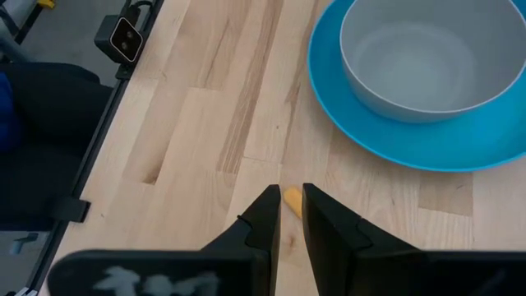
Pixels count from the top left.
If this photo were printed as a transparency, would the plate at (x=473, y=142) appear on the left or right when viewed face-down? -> left
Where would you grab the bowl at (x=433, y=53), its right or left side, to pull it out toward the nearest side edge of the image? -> right
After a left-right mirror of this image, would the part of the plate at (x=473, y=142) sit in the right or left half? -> left
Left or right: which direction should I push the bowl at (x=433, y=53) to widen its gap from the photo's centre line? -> right
